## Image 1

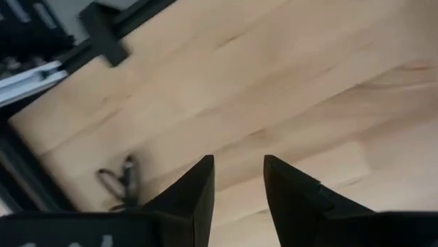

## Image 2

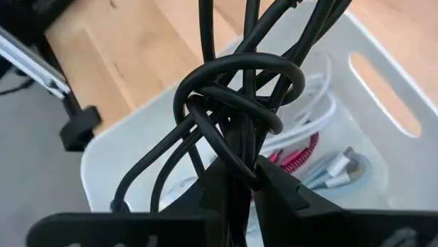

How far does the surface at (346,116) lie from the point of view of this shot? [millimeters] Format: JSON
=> {"value_mm": 187}
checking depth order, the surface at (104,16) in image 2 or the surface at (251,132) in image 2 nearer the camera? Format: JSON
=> {"value": "surface at (251,132) in image 2"}
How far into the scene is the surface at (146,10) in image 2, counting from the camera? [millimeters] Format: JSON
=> {"value_mm": 273}
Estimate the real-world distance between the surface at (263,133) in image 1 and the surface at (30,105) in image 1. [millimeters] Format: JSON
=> {"value_mm": 285}
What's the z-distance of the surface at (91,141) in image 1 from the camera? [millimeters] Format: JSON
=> {"value_mm": 285}
